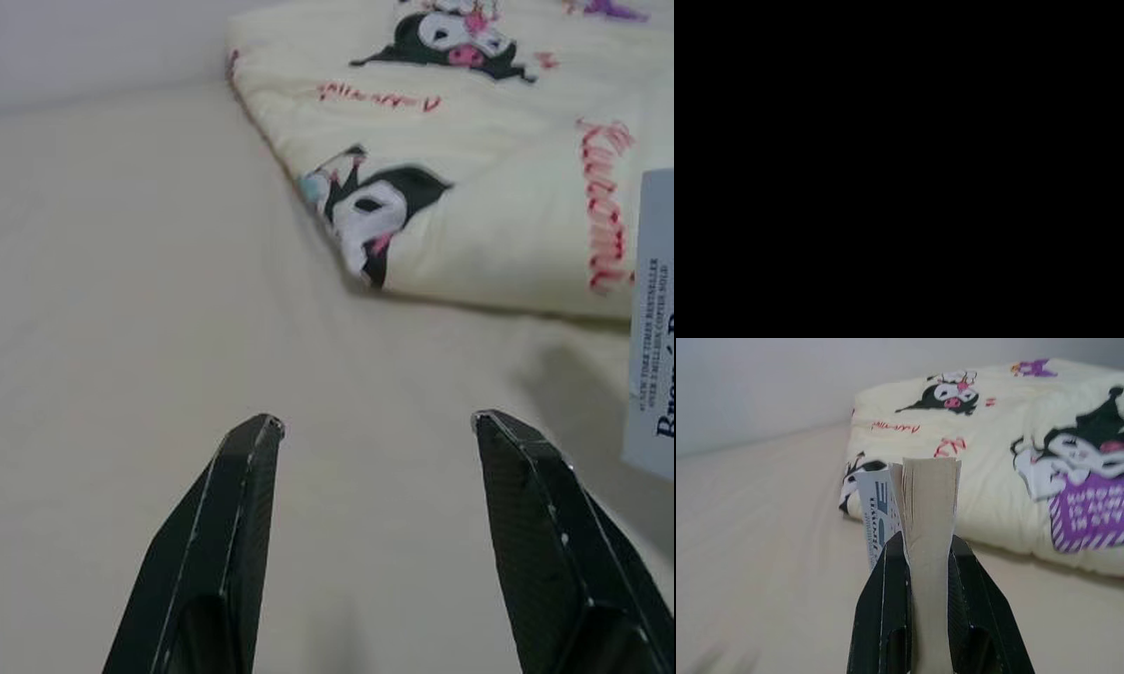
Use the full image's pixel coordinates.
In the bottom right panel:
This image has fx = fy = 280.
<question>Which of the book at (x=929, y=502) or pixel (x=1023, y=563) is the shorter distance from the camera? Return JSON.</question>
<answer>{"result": "book at (x=929, y=502)"}</answer>
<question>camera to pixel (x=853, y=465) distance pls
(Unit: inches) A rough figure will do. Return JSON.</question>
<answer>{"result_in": 22}</answer>
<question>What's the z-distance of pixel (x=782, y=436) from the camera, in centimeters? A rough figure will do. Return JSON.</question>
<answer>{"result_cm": 89}</answer>
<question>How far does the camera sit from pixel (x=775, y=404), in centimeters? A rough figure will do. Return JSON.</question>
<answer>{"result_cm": 84}</answer>
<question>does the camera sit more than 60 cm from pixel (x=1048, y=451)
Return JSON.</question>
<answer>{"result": false}</answer>
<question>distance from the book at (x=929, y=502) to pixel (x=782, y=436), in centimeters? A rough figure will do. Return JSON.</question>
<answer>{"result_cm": 92}</answer>
